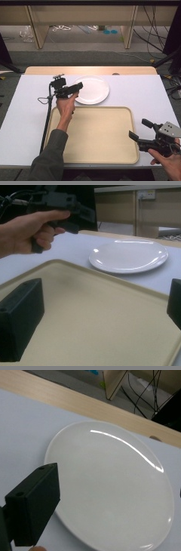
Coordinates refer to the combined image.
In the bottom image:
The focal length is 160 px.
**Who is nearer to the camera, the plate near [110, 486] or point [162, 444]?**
The plate near [110, 486]

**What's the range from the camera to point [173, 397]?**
105.5 cm

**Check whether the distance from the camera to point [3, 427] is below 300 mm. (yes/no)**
Yes

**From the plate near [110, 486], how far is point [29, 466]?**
10.5 cm

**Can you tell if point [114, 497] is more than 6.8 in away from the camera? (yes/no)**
Yes

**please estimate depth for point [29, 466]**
19.8 cm

